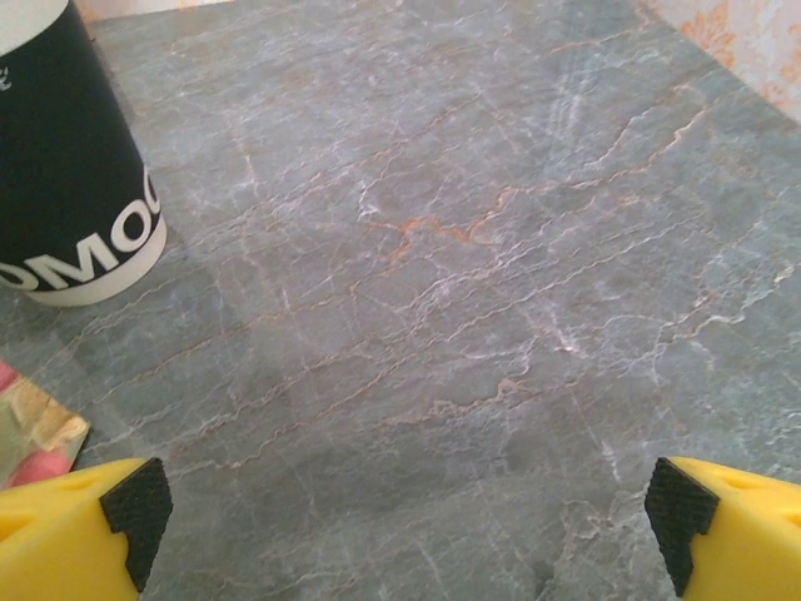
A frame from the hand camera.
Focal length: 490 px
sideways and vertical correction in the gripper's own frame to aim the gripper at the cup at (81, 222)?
Left: 11.3 cm / up: 2.2 cm

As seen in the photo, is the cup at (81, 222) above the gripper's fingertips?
Yes

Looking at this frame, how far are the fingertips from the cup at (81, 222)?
Roughly 14.9 cm

